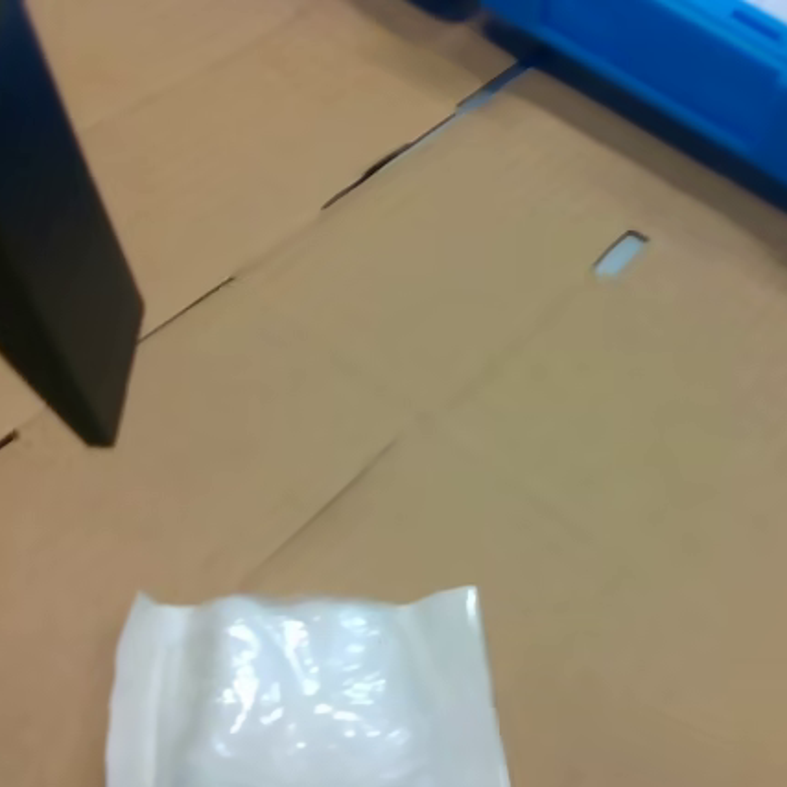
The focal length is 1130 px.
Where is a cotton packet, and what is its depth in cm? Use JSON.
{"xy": [286, 728], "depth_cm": 22.7}
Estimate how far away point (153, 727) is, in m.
0.236
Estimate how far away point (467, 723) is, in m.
0.252
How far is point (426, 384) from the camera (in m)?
0.333
